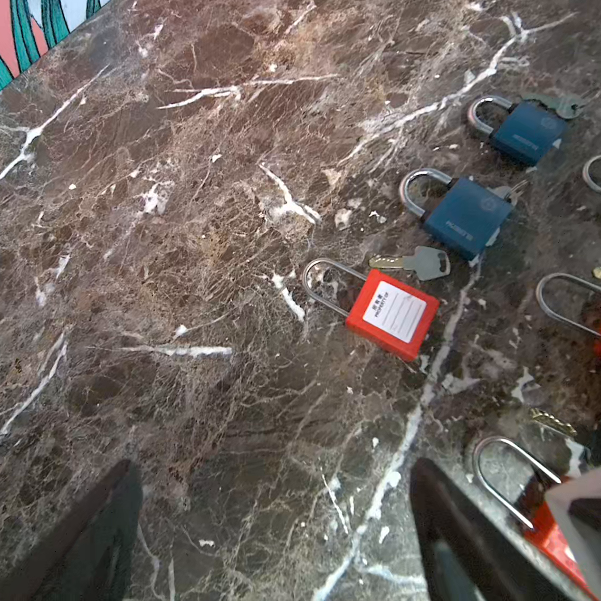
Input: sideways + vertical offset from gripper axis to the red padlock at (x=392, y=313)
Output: 3.1 in to the right, 1.2 in down.
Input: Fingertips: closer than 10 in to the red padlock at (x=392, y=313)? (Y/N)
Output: Y.
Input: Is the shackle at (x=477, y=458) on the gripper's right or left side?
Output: Right.
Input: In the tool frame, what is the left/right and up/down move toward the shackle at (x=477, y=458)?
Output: 4.8 in to the right, 3.7 in down.
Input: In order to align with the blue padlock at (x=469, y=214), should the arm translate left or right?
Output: Right.
